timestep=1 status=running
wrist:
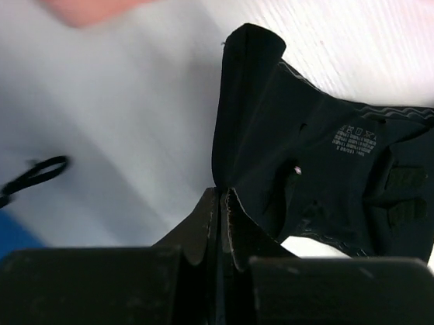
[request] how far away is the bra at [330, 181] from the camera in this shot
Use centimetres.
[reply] 26.9 centimetres.
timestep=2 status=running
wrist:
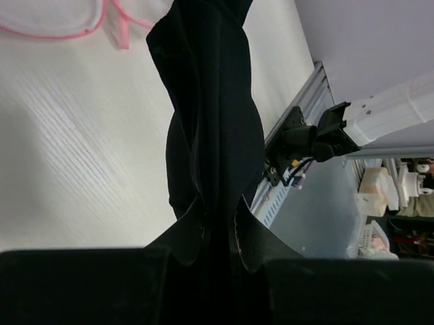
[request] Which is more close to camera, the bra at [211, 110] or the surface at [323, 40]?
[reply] The bra at [211, 110].
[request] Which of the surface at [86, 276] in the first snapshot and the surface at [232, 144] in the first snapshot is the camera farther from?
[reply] The surface at [232, 144] in the first snapshot.
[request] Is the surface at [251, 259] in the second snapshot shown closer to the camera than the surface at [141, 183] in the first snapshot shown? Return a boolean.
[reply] True
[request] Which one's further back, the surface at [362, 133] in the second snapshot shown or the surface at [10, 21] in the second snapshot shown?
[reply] The surface at [362, 133] in the second snapshot shown.
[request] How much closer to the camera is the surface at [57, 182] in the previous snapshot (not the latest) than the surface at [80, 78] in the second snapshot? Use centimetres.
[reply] 8.4 centimetres.
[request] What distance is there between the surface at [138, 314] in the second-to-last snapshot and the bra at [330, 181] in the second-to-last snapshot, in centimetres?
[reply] 26.3 centimetres.
